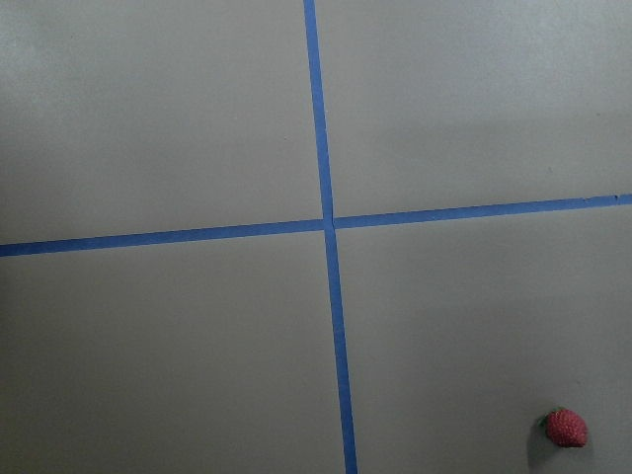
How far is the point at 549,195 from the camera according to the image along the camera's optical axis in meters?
0.41

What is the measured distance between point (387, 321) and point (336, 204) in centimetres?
11.1

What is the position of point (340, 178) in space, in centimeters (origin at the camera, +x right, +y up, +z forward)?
(2.1, 5.4, 40.7)

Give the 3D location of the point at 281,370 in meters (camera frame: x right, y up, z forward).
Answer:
(-0.030, -0.112, 0.393)

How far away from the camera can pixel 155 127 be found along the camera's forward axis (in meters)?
0.40

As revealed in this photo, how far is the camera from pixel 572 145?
1.375ft

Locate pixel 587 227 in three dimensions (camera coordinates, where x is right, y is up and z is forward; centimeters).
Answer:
(24.4, 1.1, 41.4)

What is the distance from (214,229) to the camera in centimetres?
39.9

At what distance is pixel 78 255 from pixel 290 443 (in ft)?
0.79

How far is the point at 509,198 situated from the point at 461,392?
17.6cm

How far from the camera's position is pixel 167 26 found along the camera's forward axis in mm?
410

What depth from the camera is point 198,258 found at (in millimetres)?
397

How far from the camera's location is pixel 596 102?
423mm

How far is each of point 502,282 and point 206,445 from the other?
29.1 centimetres

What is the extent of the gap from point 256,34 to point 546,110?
27.3 centimetres

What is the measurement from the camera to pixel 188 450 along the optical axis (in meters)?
0.39

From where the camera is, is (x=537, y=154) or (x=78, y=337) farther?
(x=537, y=154)

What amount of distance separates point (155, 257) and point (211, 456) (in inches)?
6.89

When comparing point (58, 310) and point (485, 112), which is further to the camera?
point (485, 112)

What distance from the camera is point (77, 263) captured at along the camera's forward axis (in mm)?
392
